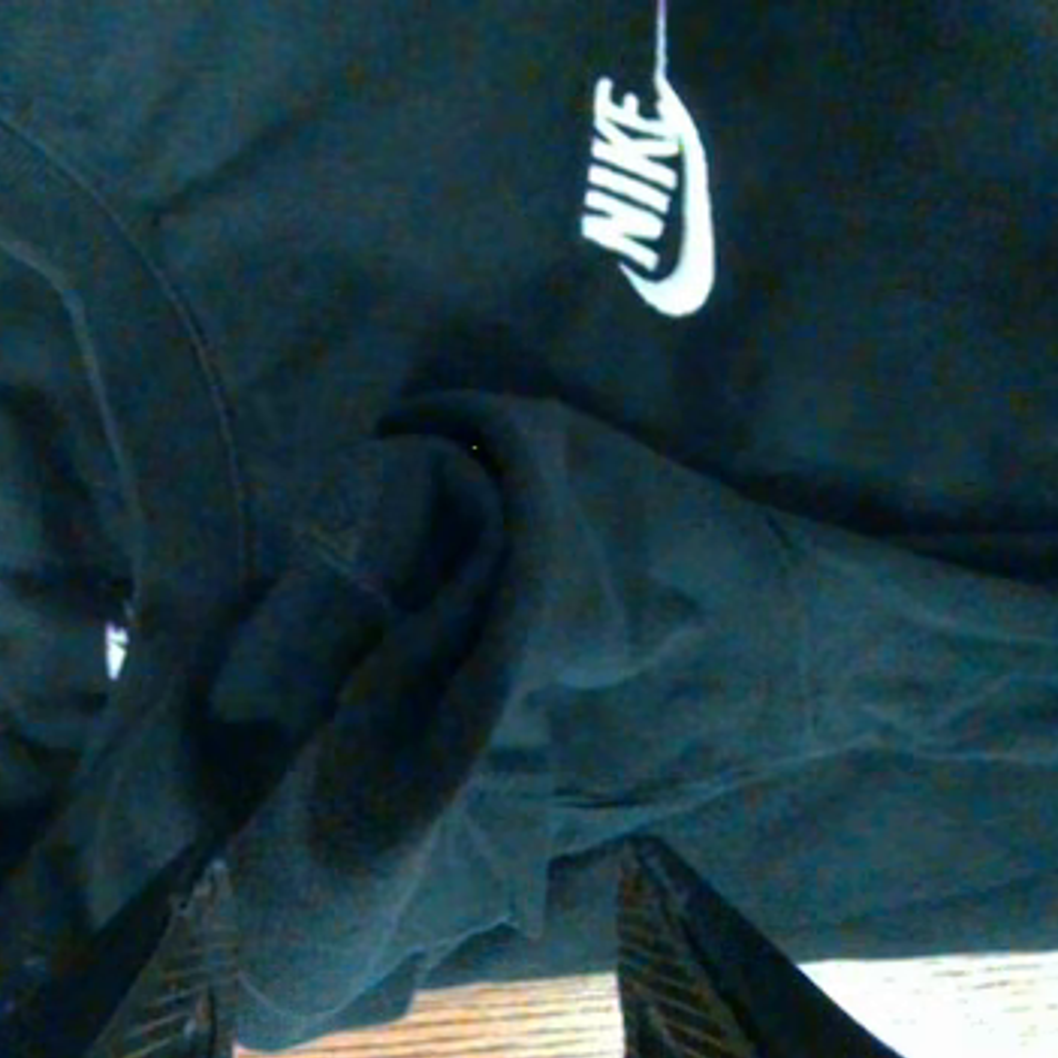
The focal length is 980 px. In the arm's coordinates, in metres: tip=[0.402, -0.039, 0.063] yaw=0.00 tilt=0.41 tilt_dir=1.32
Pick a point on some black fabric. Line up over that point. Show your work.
Black fabric: at (857, 577)
Where the gripper would land: (392, 760)
Gap right in the picture ≈ 0.081 m
Gap up in the picture ≈ 0.025 m
Picture right, in the arm's axes = (cos(yaw), sin(yaw)) = (cos(0.00), sin(0.00)) = (1.000, 0.000)
Picture up, in the arm's axes = (-sin(yaw), cos(yaw)) = (0.000, 1.000)
Move = gap right × picture right + gap up × picture up = 0.081 × (1.000, 0.000) + 0.025 × (0.000, 1.000) = (0.081, 0.025) m
Goal = tip + move = (0.402, -0.039) + (0.081, 0.025) = (0.483, -0.014) m
Length of the move = √(0.081² + 0.025²) = 0.085 m
Lined up before moving (within 0.02 m)? 0.085 ≥ 0.02, so no
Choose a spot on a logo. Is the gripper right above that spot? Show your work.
Logo: at (649, 152)
Where the gripper would land: (392, 760)
Gap right in the picture ≈ 0.044 m
Gap up in the picture ≈ 0.096 m
Picture right, in the arm's axes = (cos(yaw), sin(yaw)) = (cos(0.00), sin(0.00)) = (1.000, 0.000)
Picture up, in the arm's axes = (-sin(yaw), cos(yaw)) = (0.000, 1.000)
Move = gap right × picture right + gap up × picture up = 0.044 × (1.000, 0.000) + 0.096 × (0.000, 1.000) = (0.044, 0.096) m
Goal = tip + move = (0.402, -0.039) + (0.044, 0.096) = (0.446, 0.057) m
Length of the move = √(0.044² + 0.096²) = 0.106 m
Lined up (within 0.02 m)? 0.106 ≥ 0.02, so no
